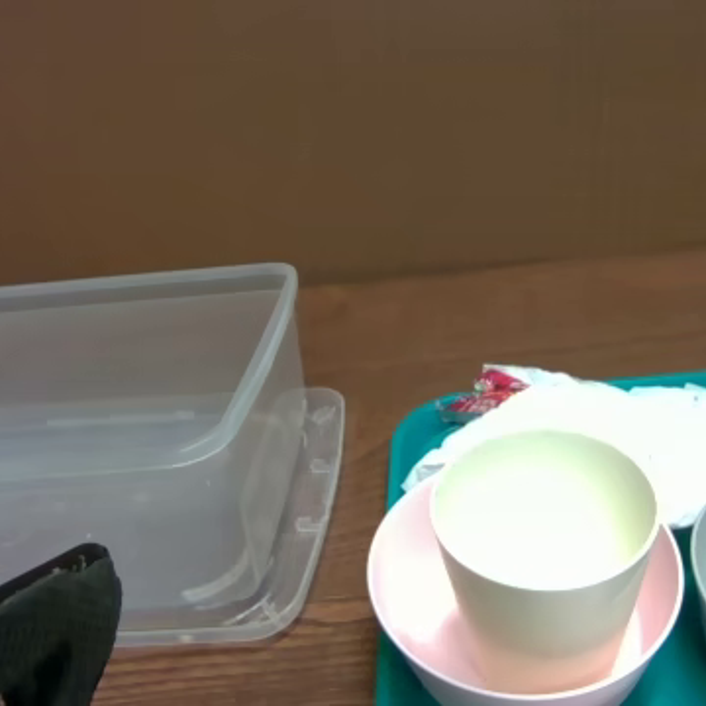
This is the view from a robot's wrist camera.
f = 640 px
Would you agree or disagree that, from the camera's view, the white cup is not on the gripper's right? Disagree.
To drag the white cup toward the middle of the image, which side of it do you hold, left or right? Left.
